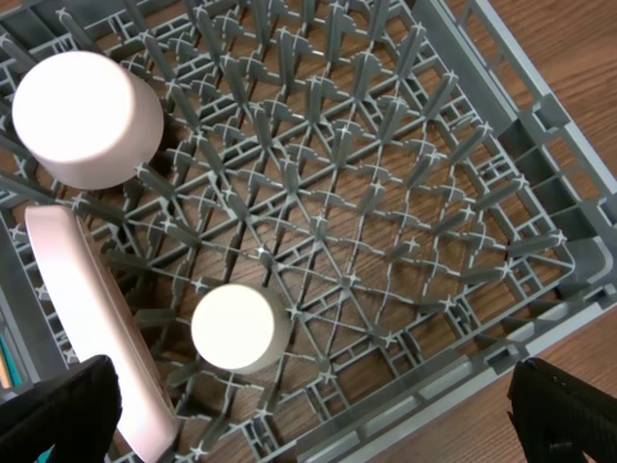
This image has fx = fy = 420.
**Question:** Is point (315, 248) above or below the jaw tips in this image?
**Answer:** above

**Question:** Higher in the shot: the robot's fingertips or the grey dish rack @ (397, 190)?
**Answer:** the grey dish rack @ (397, 190)

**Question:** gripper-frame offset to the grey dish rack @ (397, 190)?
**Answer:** right by 0.080 m, down by 0.066 m, forward by 0.323 m

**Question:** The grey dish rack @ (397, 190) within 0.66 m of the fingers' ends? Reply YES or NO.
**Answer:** YES

